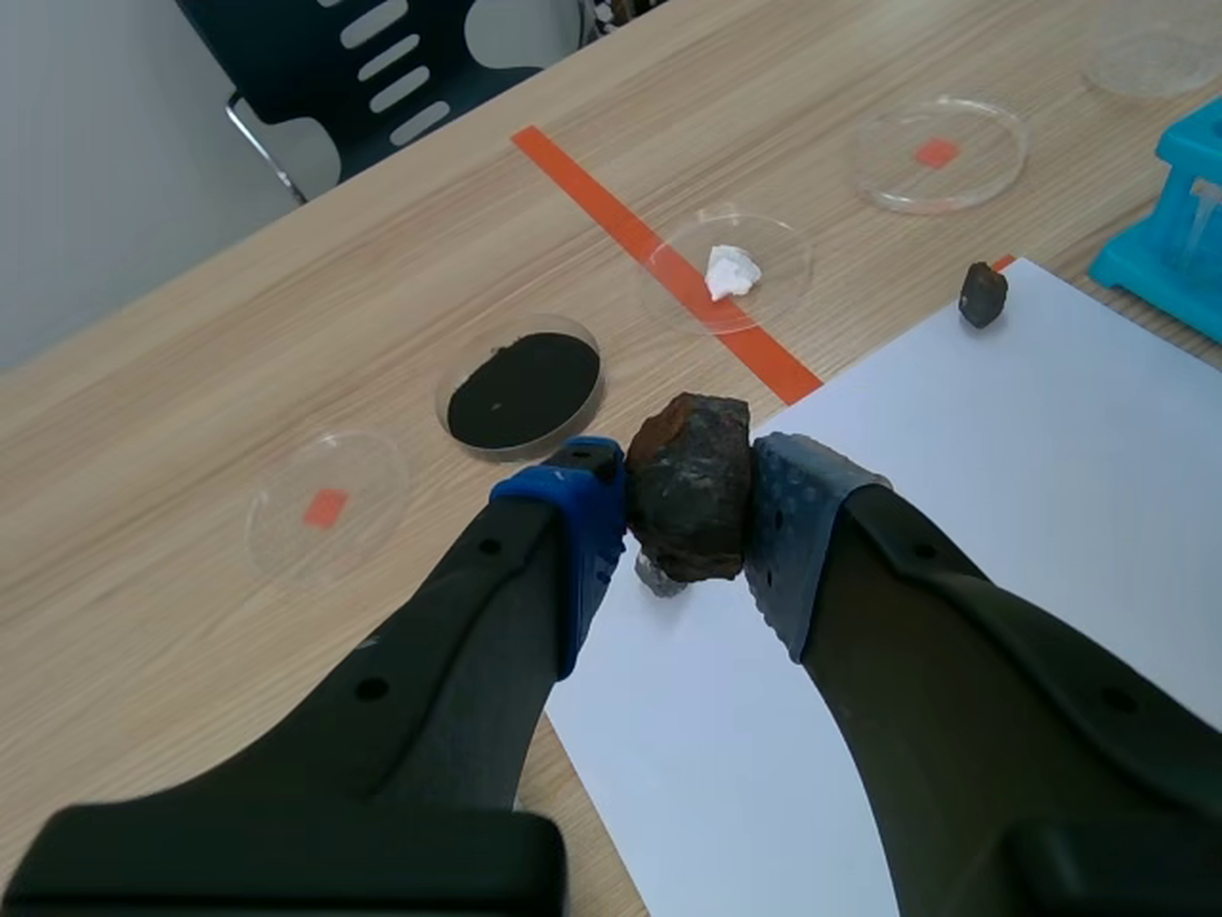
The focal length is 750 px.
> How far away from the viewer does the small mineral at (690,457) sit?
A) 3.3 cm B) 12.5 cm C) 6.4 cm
B
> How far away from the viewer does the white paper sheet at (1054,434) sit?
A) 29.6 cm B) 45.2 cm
A
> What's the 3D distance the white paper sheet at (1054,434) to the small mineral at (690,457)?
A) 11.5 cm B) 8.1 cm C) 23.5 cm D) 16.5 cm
C
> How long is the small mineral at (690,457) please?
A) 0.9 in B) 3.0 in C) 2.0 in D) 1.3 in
D
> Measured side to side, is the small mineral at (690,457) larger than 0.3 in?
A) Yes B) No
A
